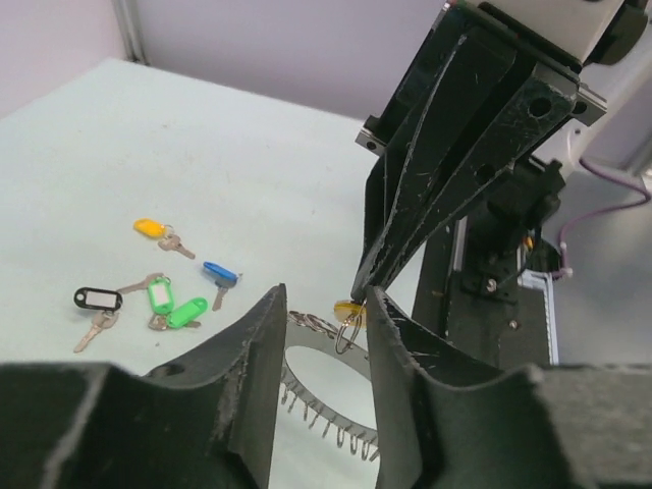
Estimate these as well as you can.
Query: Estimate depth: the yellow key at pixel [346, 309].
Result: Depth: 0.202 meters.
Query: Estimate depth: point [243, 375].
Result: Depth: 0.077 meters.
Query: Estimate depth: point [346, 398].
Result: Depth: 0.397 meters.
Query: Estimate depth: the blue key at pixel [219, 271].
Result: Depth: 0.464 meters.
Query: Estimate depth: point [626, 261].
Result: Depth: 0.573 meters.
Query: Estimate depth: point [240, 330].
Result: Depth: 0.100 meters.
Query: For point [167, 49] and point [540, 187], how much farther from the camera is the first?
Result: It's 0.424 meters deeper.
